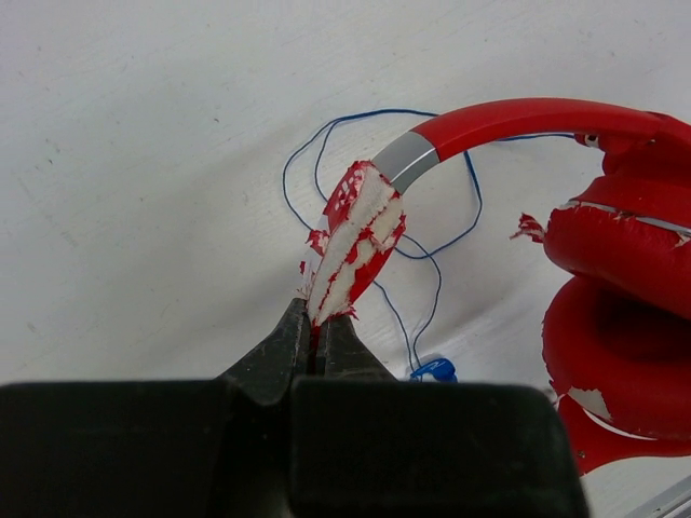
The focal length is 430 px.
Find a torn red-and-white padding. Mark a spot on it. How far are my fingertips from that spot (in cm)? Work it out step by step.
Where the fingertips would meet: pixel (322, 310), depth ≈ 14.9 cm
Torn red-and-white padding: pixel (361, 227), depth ≈ 11.1 cm
Forward = object depth - fingertip depth = 11.1 - 14.9 = -3.8 cm
Right of the fingertips ≈ 1.2 cm
Down from the fingertips ≈ -2.6 cm
Total distance = √(forward² + right² + down²) = √((-3.8)² + 1.2² + (-2.6)²) = 4.8 cm
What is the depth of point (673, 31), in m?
0.31
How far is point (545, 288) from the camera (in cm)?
31.3
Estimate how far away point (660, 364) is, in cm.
15.0
